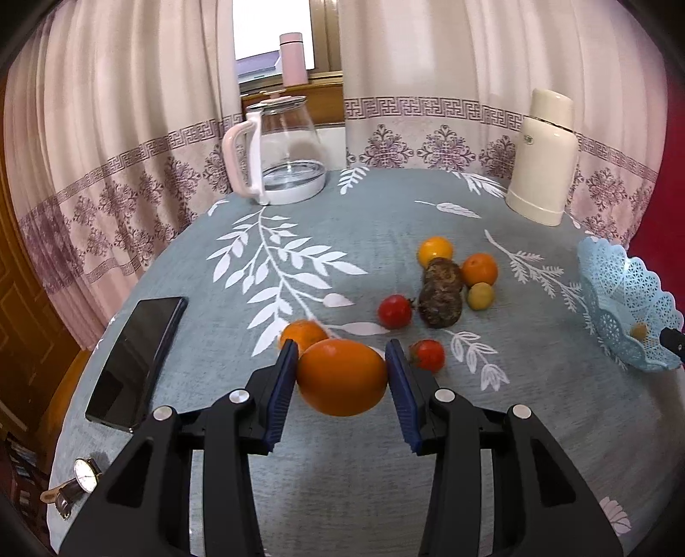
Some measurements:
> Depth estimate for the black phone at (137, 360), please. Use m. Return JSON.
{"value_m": 0.188}
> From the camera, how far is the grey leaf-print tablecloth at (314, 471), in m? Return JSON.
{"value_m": 0.134}
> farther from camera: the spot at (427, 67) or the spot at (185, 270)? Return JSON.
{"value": "spot at (427, 67)"}
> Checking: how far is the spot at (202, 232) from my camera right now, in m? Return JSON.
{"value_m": 0.377}
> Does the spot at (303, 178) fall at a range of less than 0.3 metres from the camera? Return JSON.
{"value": false}
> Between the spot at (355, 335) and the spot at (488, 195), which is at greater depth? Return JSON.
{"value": "spot at (488, 195)"}
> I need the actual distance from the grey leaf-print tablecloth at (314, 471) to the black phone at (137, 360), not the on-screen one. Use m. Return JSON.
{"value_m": 0.190}
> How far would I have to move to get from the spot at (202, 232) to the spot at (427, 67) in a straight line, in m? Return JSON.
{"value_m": 0.589}
